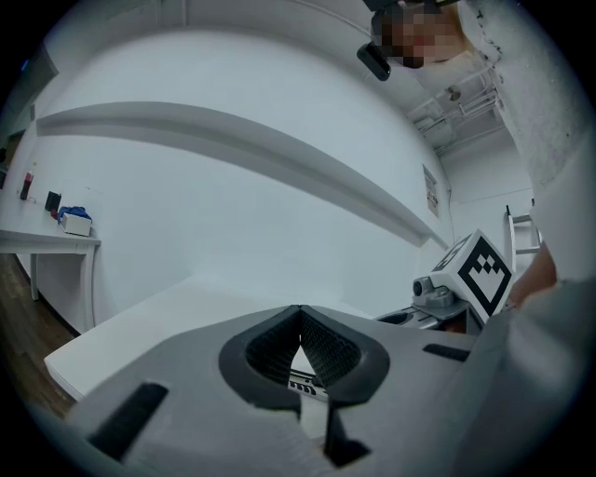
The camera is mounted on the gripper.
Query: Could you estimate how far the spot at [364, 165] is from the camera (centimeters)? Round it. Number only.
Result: 72
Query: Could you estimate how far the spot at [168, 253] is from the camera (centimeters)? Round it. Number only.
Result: 48
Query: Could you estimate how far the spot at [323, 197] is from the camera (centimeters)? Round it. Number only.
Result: 78
